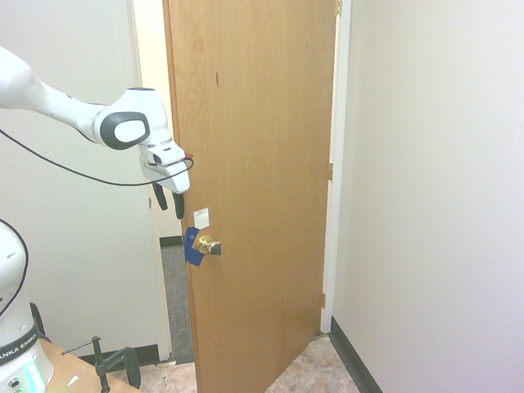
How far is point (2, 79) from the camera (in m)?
0.526
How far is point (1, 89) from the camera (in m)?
0.532
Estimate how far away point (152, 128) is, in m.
0.768
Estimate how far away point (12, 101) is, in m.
0.558
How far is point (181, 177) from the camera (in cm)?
79.7
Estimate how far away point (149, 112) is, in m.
0.752
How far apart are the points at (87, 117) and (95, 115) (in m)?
0.033
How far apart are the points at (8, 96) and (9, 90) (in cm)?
1.1
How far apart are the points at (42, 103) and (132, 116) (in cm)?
17.7
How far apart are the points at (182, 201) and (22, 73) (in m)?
0.435
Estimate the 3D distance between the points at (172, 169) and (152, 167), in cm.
11.5
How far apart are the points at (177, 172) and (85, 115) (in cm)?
24.3
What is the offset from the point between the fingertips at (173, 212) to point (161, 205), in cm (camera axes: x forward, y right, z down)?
1.3, -3.7, -2.1
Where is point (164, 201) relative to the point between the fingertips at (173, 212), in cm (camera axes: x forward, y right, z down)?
1.5, -3.0, -3.3
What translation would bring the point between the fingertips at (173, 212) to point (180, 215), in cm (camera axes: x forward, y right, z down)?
-3.8, 3.1, 0.7
